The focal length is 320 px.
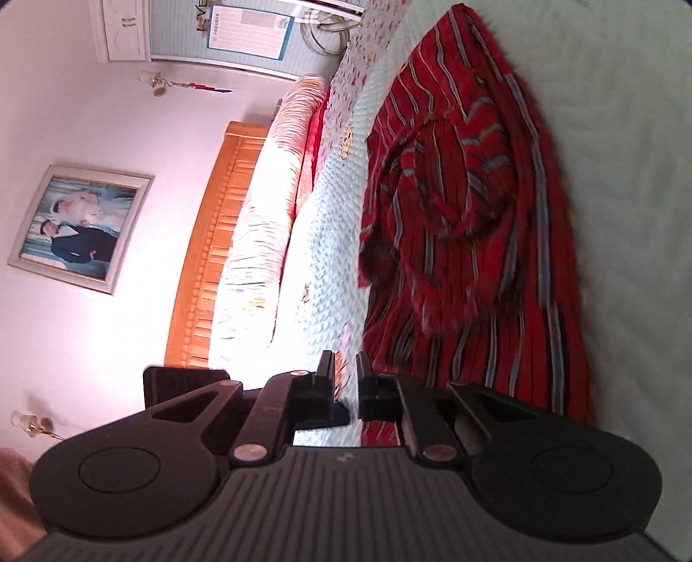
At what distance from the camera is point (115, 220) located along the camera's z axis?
143.2 centimetres

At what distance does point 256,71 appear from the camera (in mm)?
2001

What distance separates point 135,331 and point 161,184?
879 mm

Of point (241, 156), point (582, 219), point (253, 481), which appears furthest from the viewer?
point (241, 156)

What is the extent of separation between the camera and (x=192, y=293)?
55.27 inches

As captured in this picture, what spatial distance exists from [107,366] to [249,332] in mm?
945

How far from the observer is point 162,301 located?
57.87 inches

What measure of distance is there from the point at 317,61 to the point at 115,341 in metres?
2.274

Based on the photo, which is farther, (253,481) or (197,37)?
(197,37)

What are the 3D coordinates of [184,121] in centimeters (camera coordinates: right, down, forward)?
(-112.1, -114.6, 175.8)

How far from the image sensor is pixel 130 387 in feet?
4.198

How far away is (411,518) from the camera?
43 millimetres

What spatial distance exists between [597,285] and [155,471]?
18.0 cm

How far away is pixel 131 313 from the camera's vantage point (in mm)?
1375

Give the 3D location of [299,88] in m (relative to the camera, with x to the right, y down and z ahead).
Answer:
(-0.250, -0.999, 1.355)

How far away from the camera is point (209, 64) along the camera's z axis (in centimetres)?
187.7

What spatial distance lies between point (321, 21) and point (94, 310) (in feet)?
7.367

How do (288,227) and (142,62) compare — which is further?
(142,62)

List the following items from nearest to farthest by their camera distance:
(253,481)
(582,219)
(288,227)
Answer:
(253,481) → (582,219) → (288,227)

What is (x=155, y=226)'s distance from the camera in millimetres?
1546

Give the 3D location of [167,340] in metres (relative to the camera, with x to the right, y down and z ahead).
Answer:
(-0.848, 0.235, 1.312)

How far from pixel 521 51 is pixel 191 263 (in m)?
1.560
